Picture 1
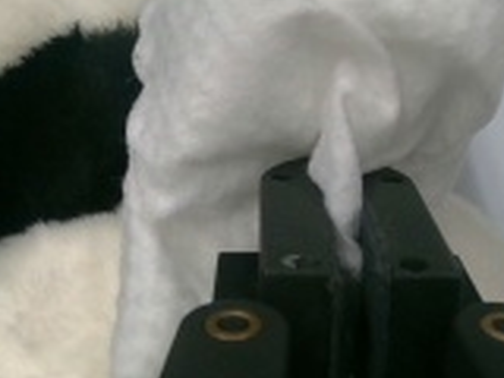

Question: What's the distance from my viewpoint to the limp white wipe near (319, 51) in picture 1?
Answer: 0.092 m

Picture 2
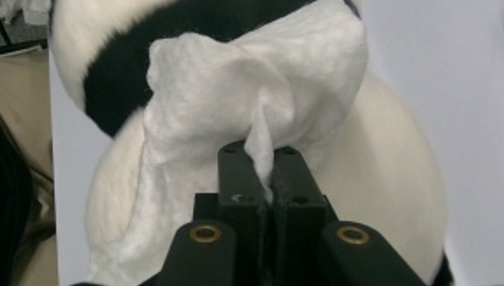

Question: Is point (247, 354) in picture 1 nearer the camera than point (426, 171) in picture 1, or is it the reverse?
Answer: Point (247, 354) in picture 1

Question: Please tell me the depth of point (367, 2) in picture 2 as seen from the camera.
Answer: 0.281 m

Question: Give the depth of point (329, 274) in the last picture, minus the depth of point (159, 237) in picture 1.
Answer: -0.029 m

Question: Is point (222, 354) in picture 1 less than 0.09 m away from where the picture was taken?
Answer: Yes

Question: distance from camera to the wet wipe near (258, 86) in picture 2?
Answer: 0.095 m

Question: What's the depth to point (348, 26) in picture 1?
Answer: 0.091 m

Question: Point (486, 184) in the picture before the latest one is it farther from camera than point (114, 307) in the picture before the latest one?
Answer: Yes

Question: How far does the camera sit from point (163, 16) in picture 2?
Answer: 0.135 m

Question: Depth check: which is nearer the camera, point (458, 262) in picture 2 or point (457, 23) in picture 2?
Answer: Point (458, 262) in picture 2

